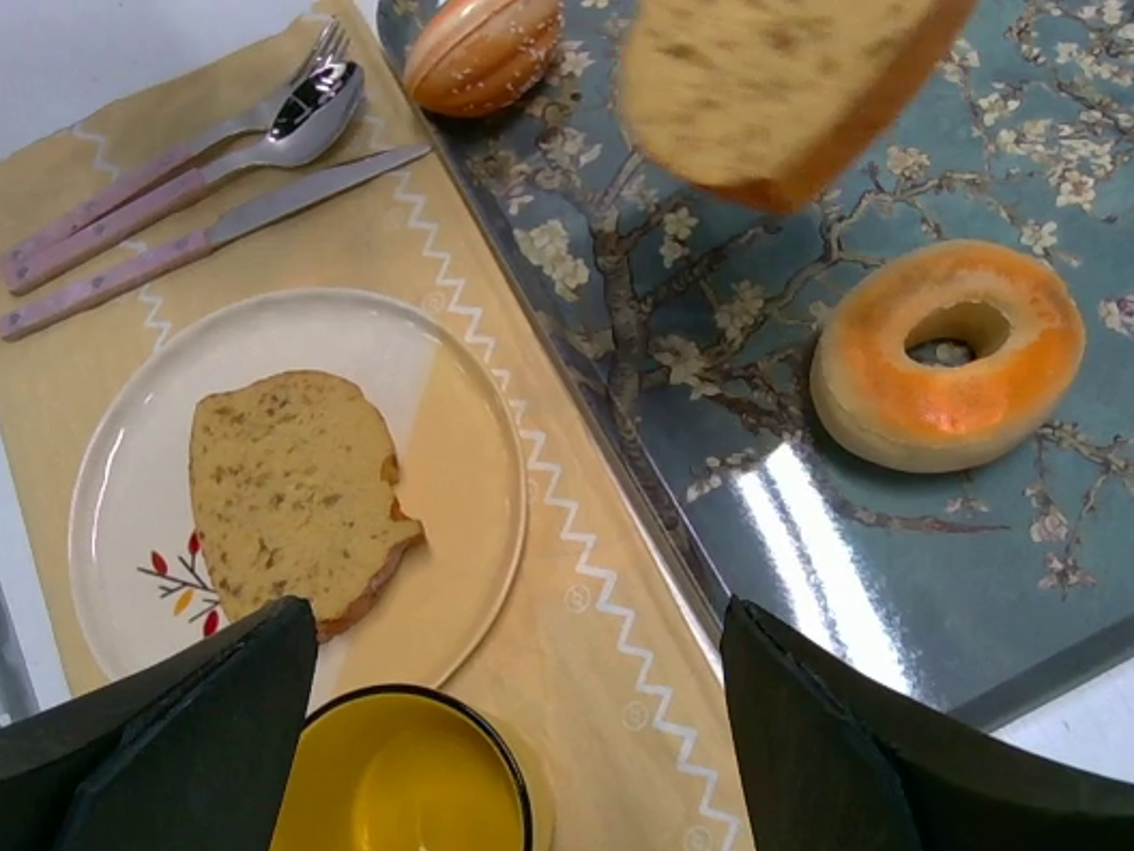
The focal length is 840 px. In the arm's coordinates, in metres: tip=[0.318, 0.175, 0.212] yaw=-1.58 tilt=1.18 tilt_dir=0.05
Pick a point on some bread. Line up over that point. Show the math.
Bread: pixel (291, 450)
Going straight down, the gripper lands at: (601, 705)
Gap right in the image ≈ -0.125 m
Gap up in the image ≈ 0.101 m
Image right, in the arm's axes = (cos(yaw), sin(yaw)) = (cos(-1.58), sin(-1.58)) = (-0.009, -1.000)
Image up, in the arm's axes = (-sin(yaw), cos(yaw)) = (1.000, -0.009)
Move = gap right × image right + gap up × image up = -0.125 × (-0.009, -1.000) + 0.101 × (1.000, -0.009) = (0.102, 0.124) m
New position = tip + move = (0.318, 0.175) + (0.102, 0.124) = (0.420, 0.299) m
Length of the move = √(0.102² + 0.124²) = 0.161 m
Lined up before the move (within 0.02 m)? 0.161 ≥ 0.02, so no
